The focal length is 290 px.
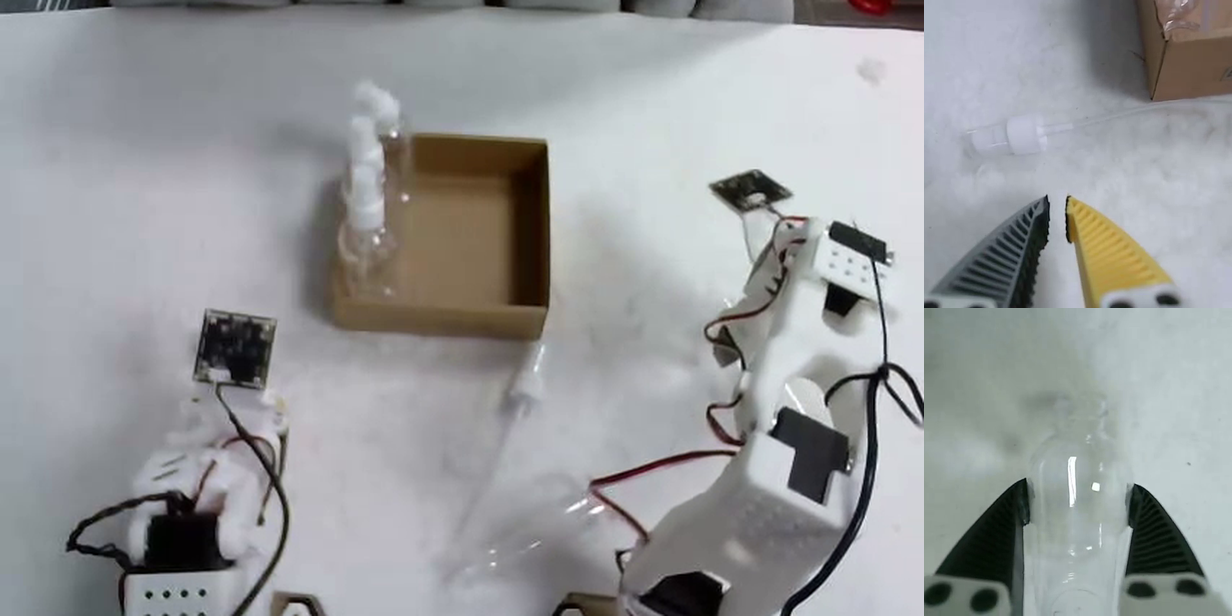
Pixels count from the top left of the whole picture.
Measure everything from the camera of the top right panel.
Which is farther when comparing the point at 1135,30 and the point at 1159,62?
the point at 1135,30

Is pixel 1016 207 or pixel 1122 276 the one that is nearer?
pixel 1122 276

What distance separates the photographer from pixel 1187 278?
0.142 metres

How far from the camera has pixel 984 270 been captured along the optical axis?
0.281ft

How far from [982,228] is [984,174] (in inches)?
1.23

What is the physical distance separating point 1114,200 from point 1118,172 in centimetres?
1.6

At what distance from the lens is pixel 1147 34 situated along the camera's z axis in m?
0.173

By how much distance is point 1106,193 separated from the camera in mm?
159

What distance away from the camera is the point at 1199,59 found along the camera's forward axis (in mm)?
139

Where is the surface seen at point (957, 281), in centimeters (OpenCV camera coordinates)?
(-3.4, 3.6, 8.1)

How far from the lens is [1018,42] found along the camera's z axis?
0.199 m

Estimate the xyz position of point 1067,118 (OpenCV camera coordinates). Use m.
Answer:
(-0.006, -0.021, 0.176)

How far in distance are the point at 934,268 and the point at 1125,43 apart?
175 millimetres

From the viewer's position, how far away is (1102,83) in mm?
183

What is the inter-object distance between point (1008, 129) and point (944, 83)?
6.2 centimetres

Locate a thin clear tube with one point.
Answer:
(1107,118)

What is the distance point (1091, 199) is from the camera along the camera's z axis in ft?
0.521
